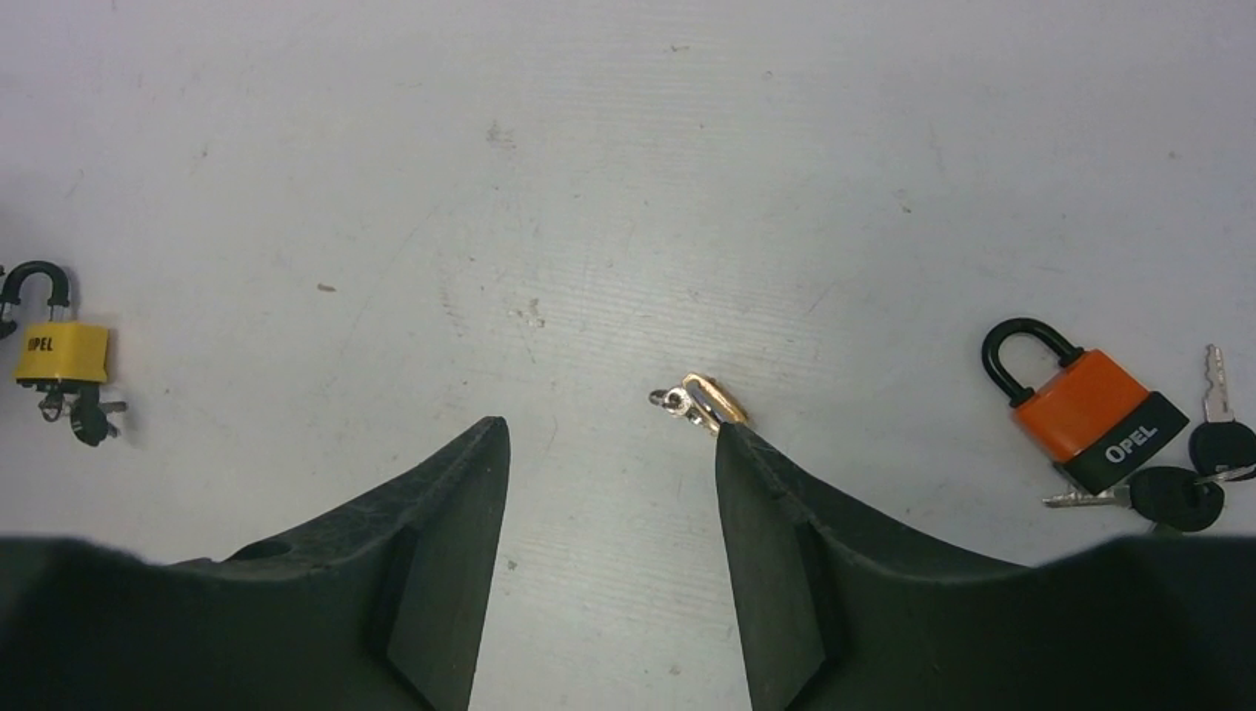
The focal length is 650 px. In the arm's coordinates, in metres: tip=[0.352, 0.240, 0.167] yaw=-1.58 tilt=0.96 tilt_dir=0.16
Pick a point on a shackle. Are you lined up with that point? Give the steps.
Shackle: at (1027, 326)
Spot straight below the gripper: (698, 415)
Gap right in the image: about 0.141 m
Gap up in the image: about 0.038 m
Image right, in the arm's axes = (cos(yaw), sin(yaw)) = (cos(-1.58), sin(-1.58)) = (-0.009, -1.000)
Image up, in the arm's axes = (-sin(yaw), cos(yaw)) = (1.000, -0.009)
Move = gap right * image right + gap up * image up = 0.141 * (-0.009, -1.000) + 0.038 * (1.000, -0.009) = (0.037, -0.141) m
Target = tip + move = (0.352, 0.240) + (0.037, -0.141) = (0.389, 0.099) m
Length of the move = sqrt(0.037^2 + (-0.141)^2) = 0.146 m
Lined up (within 0.02 m)? 0.146 >= 0.02, so no
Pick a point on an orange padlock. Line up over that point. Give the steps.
Orange padlock: at (1101, 422)
Spot straight below the gripper: (698, 415)
Gap right in the image: about 0.161 m
Gap up in the image: about -0.003 m
Image right, in the arm's axes = (cos(yaw), sin(yaw)) = (cos(-1.58), sin(-1.58)) = (-0.009, -1.000)
Image up, in the arm's axes = (-sin(yaw), cos(yaw)) = (1.000, -0.009)
Move = gap right * image right + gap up * image up = 0.161 * (-0.009, -1.000) + (-0.003) * (1.000, -0.009) = (-0.004, -0.161) m
Target = tip + move = (0.352, 0.240) + (-0.004, -0.161) = (0.348, 0.079) m
Length of the move = sqrt((-0.004)^2 + (-0.161)^2) = 0.161 m
Lined up already (within 0.02 m)? 0.161 >= 0.02, so no
